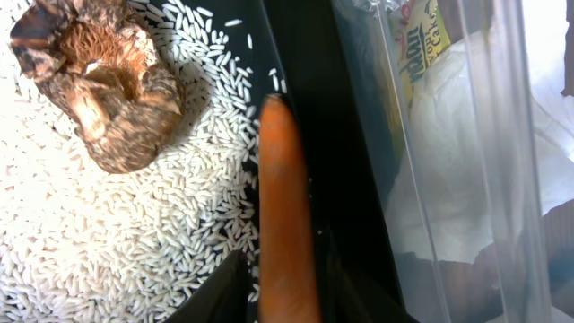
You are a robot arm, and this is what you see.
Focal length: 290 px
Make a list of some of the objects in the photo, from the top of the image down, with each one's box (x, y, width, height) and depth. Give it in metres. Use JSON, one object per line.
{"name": "dried brown mushroom", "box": [11, 0, 173, 173], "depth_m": 0.099}
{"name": "clear plastic container", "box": [333, 0, 241, 323], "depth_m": 0.142}
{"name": "yellow food packet", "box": [388, 0, 62, 107], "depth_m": 0.135}

